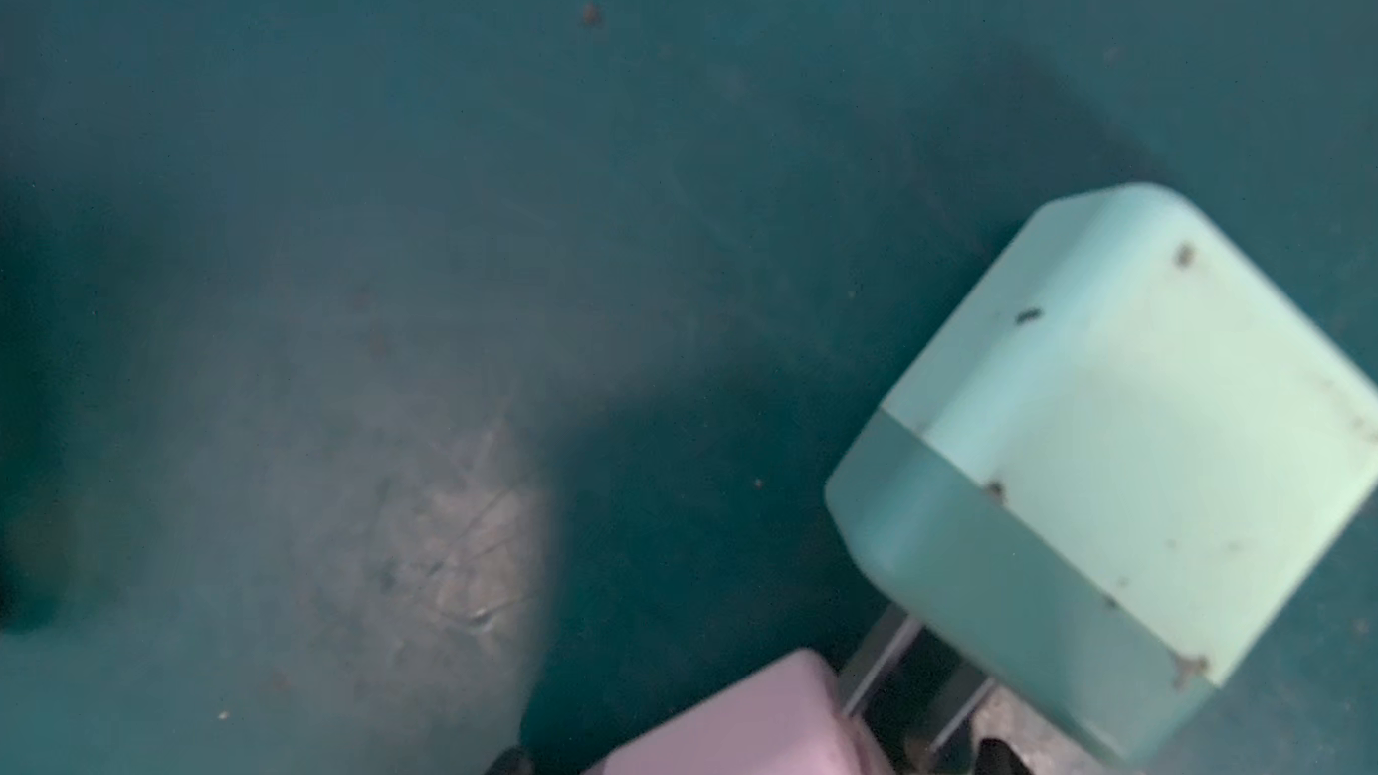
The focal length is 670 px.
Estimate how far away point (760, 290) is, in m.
0.09
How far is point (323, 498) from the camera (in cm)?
8.8
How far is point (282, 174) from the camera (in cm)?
8.1
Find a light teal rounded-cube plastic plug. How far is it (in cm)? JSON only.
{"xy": [1129, 445], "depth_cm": 6.5}
